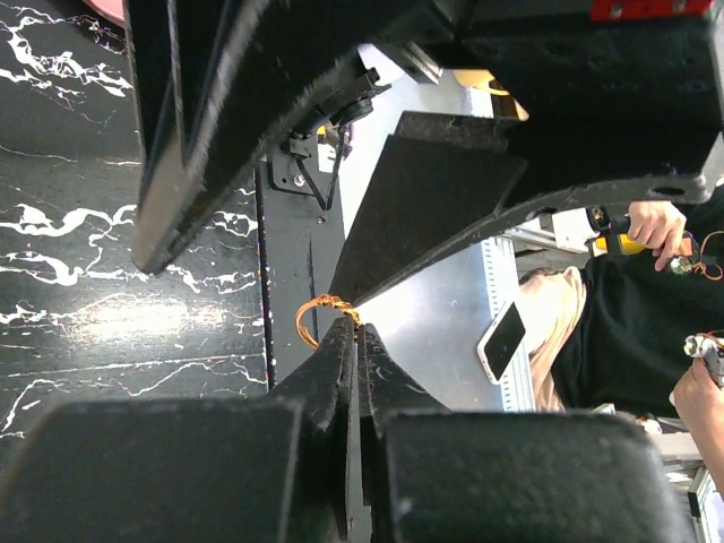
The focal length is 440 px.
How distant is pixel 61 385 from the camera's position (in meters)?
0.334

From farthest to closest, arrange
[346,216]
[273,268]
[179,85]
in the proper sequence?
1. [346,216]
2. [273,268]
3. [179,85]

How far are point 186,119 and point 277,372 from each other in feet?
1.328

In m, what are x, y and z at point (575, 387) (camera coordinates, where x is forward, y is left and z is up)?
(1.099, -0.531, -0.281)

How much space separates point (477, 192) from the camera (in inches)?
5.35

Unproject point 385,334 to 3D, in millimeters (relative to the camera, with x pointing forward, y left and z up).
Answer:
(594, -29, -79)

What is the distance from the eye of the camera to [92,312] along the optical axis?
357 mm

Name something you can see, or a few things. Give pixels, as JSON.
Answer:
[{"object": "small gold-orange ring", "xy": [319, 313]}]

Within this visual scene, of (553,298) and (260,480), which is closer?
(260,480)

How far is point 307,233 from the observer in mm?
525

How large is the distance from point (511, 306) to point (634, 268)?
19.82 inches

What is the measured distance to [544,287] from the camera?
105.7cm

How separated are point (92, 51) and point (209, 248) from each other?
20.1cm

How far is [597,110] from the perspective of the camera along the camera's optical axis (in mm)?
113

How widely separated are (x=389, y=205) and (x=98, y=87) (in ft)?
1.199

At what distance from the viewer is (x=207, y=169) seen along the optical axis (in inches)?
3.43

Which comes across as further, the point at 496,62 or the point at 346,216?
the point at 346,216

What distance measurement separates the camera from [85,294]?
0.355 metres
